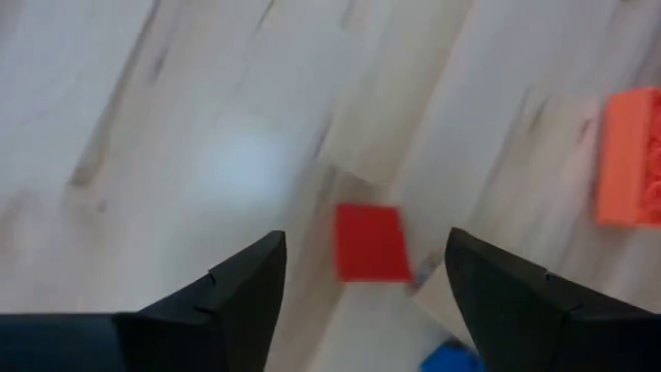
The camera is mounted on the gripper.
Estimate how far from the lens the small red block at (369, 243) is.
153 mm
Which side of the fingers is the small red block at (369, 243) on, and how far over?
right by 6 mm
